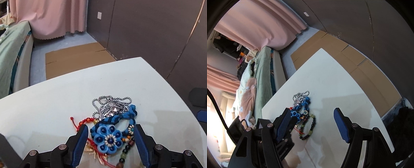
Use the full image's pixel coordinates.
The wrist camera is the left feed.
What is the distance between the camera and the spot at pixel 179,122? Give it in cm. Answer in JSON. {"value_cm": 15.5}
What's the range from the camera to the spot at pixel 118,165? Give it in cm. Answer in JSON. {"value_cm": 10.7}
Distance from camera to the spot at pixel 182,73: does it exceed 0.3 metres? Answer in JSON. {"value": true}
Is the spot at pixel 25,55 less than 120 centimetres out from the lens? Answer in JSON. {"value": true}
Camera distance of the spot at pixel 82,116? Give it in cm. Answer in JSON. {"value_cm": 15.6}
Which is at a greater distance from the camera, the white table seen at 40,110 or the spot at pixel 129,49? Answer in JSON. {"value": "spot at pixel 129,49"}
